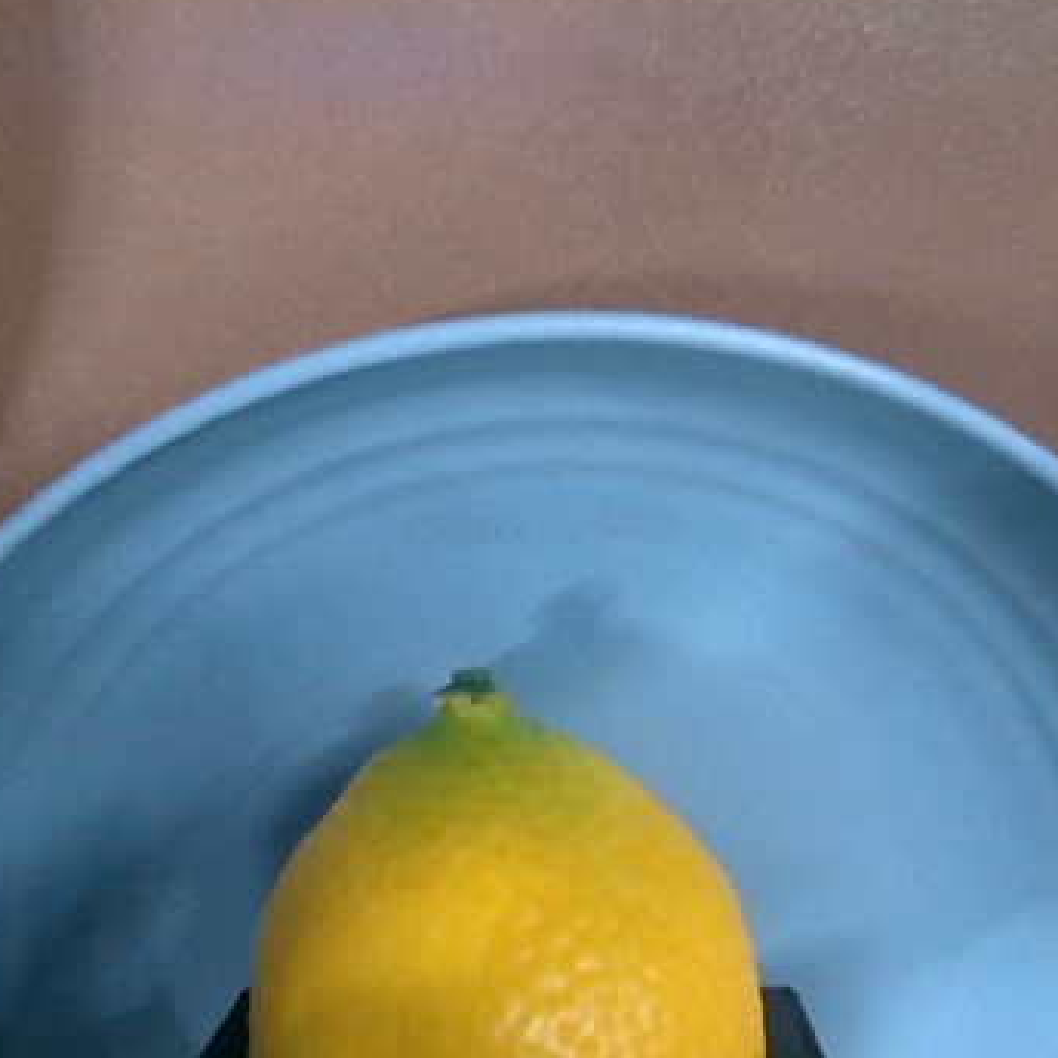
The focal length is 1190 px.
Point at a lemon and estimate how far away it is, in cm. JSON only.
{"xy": [509, 1022], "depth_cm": 10.6}
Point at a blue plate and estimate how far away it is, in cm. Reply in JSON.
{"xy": [967, 739], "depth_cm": 15.7}
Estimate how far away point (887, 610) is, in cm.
15.1
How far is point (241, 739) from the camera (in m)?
0.153
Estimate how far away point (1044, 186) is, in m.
0.150
